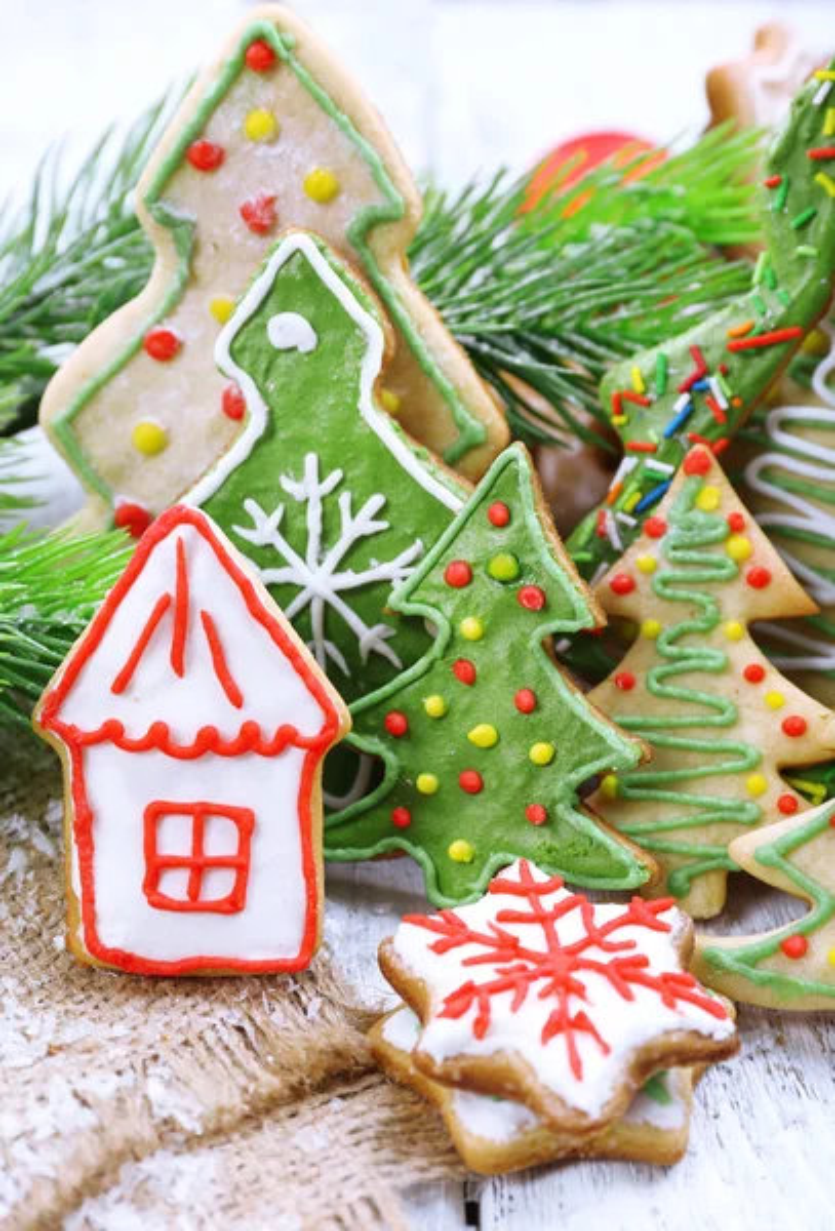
Q: What's the minimum gripper opening that fits around the green iced tree cookie located at (489,712), in m? Reply in plain English.
A: The green iced tree cookie located at (489,712) has a width of 0.05 m.
Q: What's the depth of the white icing snowflake in this frame, in m? Reply in plain English.
A: From the look of it, the white icing snowflake is 0.43 m from the camera.
Q: Compute the depth of the christmas tree shaped cookie located at (325,466) in camera coordinates. Use m. Reply in plain English.
A: The distance between the lens and the christmas tree shaped cookie located at (325,466) is 0.43 m.
Q: how long is the thing, the white icing snowflake
Use m. Reply in plain English.
A: The longest side of the white icing snowflake is approximately 0.04 m.
Q: Looking at this picture, how long is the green iced tree cookie located at (489,712), in m? Reply in plain English.
A: The length of the green iced tree cookie located at (489,712) is about 0.08 m.
